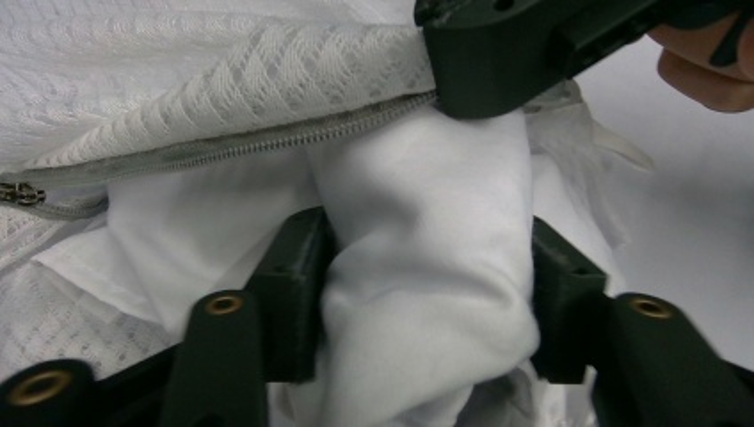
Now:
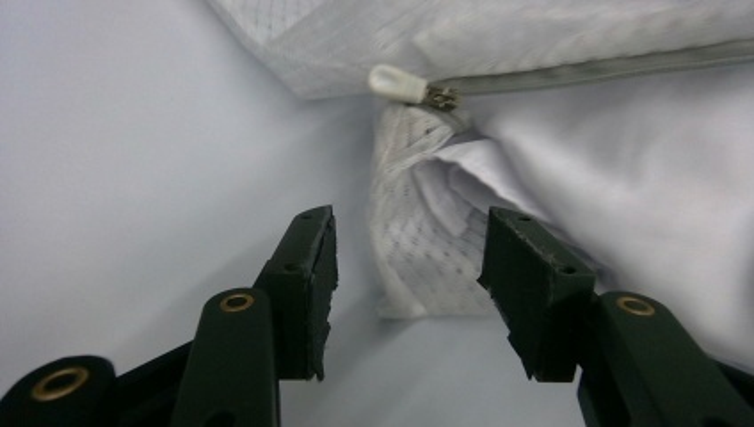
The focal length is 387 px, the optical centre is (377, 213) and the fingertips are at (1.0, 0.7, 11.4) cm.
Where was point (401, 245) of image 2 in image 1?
[27, 349]
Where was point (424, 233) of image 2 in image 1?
[65, 328]
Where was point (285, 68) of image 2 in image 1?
out of view
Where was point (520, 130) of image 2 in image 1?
[125, 221]
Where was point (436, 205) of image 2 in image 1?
[78, 300]
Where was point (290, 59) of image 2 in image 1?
out of view
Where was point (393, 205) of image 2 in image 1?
[15, 307]
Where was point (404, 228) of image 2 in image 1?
[37, 328]
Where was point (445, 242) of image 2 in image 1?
[91, 333]
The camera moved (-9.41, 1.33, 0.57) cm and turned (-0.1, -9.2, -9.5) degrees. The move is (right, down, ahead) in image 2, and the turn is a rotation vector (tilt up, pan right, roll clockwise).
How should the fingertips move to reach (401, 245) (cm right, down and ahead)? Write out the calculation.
Match in image 1: (27, 349)
Lens distortion: small
Corrected for the turn = (27, 349) rotated by (0.1, 9.2, 9.5) degrees = (112, 284)
Parallax in x = 112 - 401 = -289 px
Pixels from centre = 112 - 377 = -265 px
Depth = (focal length × move right - pixels from centre × move ahead) / parallax = (387 × (-9.41) - (-265) × 0.57) / (-289) = (-3641.67 - (-151.05)) / (-289) = -3490.62 / (-289) = 12.1 cm
Right of the camera = (x - centre x) × depth / focal length = (401 - 377) × 12.1 / 387 = 0.8 cm
Down from the camera = (y - centre y) × depth / focal length = (245 - 213) × 12.1 / 387 = 1.0 cm
Offset = (right, down, depth) - fingertips = (0.8, 1.0, 12.1) - (1.0, 0.7, 11.4) = (-0.2, 0.3, 0.7) cm
Is that point where the fingertips would close? maybe
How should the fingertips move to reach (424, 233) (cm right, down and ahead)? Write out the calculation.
Match in image 1: (65, 328)
Lens distortion: small
Corrected for the turn = (65, 328) rotated by (0.1, 9.2, 9.5) degrees = (144, 272)
Parallax in x = 144 - 424 = -280 px
Pixels from centre = 144 - 377 = -233 px
Depth = (focal length × move right - pixels from centre × move ahead) / parallax = (387 × (-9.41) - (-233) × 0.57) / (-280) = (-3641.67 - (-132.81)) / (-280) = -3508.86 / (-280) = 12.5 cm
Right of the camera = (x - centre x) × depth / focal length = (424 - 377) × 12.5 / 387 = 1.5 cm
Down from the camera = (y - centre y) × depth / focal length = (233 - 213) × 12.5 / 387 = 0.6 cm
Offset = (right, down, depth) - fingertips = (1.5, 0.6, 12.5) - (1.0, 0.7, 11.4) = (0.5, -0.1, 1.1) cm
Is that point where the fingertips would close? maybe
